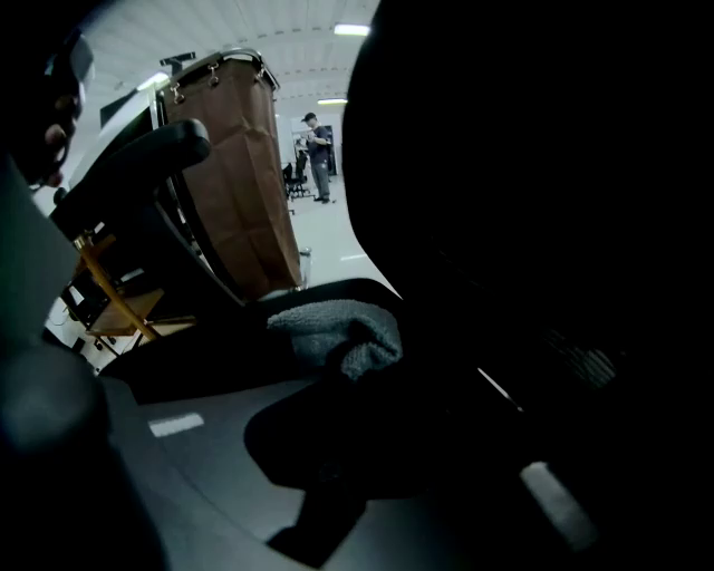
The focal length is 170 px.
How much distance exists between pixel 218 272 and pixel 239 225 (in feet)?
0.673

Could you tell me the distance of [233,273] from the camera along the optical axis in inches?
22.61

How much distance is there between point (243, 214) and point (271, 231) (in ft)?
0.381

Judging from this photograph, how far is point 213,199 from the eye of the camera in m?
0.415

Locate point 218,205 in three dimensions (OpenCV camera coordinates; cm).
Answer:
(-47.0, -26.4, 43.4)

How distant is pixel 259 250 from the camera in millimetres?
587

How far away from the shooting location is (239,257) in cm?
56.1

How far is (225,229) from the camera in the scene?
1.591 feet

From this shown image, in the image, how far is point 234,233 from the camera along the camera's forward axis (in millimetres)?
512

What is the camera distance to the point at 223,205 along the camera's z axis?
445 mm

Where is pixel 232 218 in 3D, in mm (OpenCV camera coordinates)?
(-439, -233, 483)

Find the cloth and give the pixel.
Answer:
(340, 332)

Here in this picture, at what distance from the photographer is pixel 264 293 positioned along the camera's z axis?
708mm
